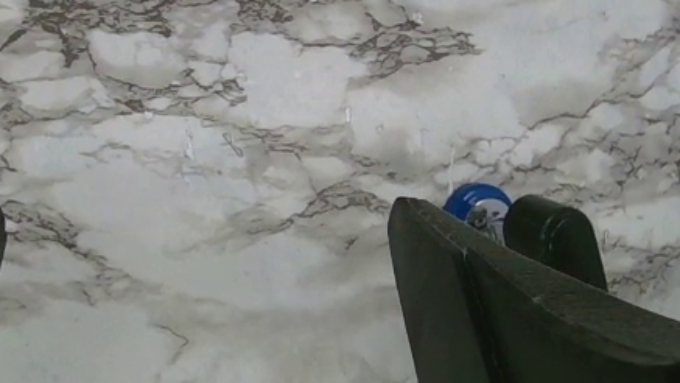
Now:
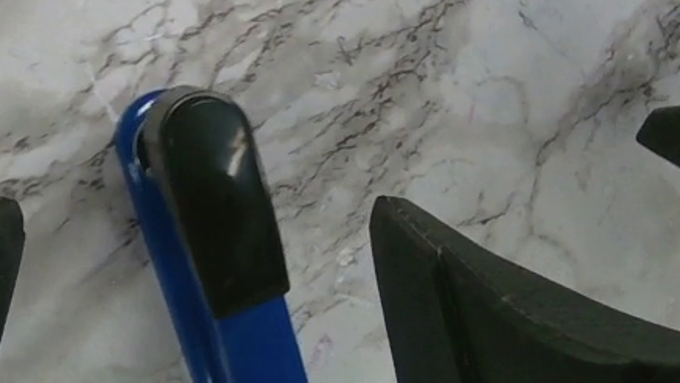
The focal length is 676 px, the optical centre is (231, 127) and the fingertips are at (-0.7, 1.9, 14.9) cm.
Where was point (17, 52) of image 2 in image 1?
[420, 115]
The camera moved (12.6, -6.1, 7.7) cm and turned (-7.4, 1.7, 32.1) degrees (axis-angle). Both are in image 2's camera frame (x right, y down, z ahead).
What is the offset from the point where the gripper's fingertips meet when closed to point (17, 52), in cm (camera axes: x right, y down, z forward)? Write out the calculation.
Match in image 1: (420, 115)
Lens distortion: small
With the camera's turn undone = (420, 115) rotated by (7.4, -1.7, -32.1) degrees = (343, -63)
Parallax in x = 343 − 17 = 326 px
Pixels from centre = 343 − 231 = 112 px
Depth = (focal length × move right − pixels from centre × move ahead) / parallax = (676 × 12.6 − 112 × 7.7) / 326 = (8517.6 − 862.4) / 326 = 7655.2 / 326 = 23.5 cm
Right of the camera = (x − centre x) × depth / focal length = (17 − 231) × 23.5 / 676 = -7.4 cm
Down from the camera = (y − centre y) × depth / focal length = (52 − 127) × 23.5 / 676 = -2.6 cm
Offset = (right, down, depth) − fingertips = (-7.4, -2.6, 23.5) − (-0.7, 1.9, 14.9) = (-6.7, -4.5, 8.6) cm
Would the fingertips close on that exact spot? no
